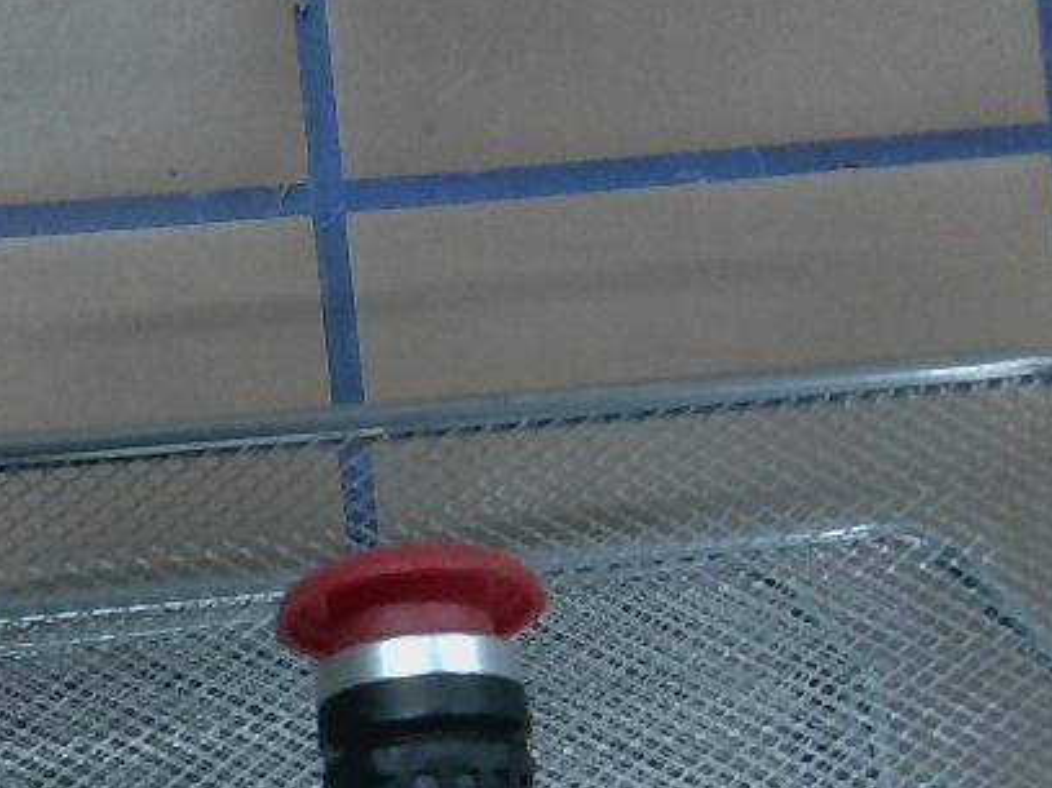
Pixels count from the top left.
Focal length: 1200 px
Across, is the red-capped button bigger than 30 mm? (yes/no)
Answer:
no
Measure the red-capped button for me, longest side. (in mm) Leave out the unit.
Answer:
37
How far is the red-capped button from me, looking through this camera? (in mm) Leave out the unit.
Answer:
163
